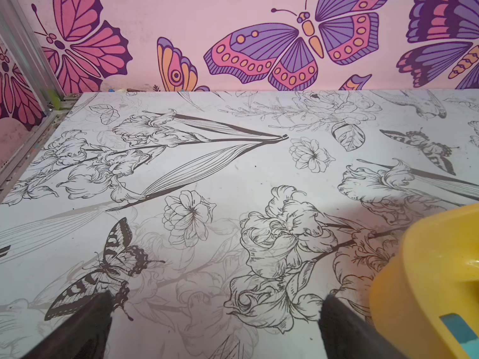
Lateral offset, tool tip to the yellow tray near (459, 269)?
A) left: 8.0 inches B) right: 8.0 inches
B)
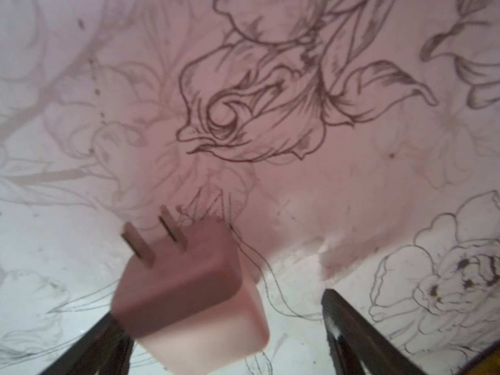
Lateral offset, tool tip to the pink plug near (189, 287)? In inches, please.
Left: 0.5 inches
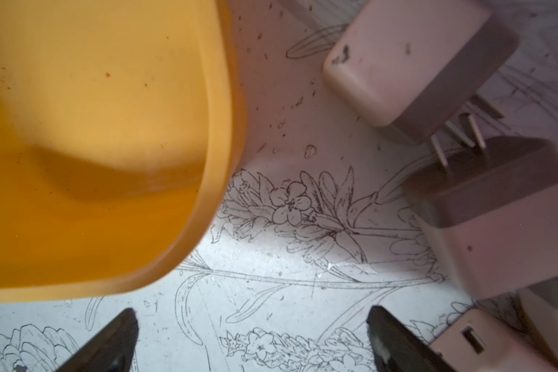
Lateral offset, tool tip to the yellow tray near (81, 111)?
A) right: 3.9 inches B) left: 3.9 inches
B)
